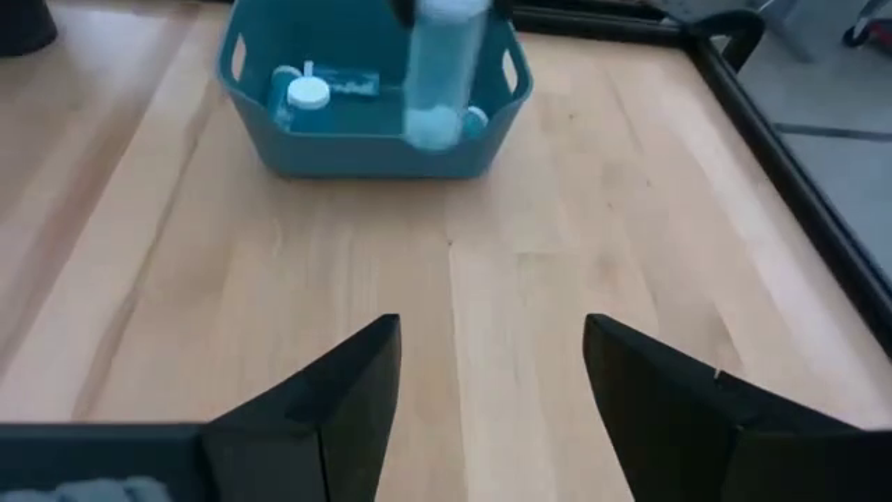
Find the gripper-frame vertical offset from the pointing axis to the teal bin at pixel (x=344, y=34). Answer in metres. up: 0.095 m
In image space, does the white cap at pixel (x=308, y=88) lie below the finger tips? no
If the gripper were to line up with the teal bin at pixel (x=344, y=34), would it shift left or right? left
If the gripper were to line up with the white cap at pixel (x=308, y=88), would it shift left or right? left
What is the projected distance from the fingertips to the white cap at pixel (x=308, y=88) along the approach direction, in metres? 0.220 m
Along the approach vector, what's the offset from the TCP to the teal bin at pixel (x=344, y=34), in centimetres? 31.3 cm
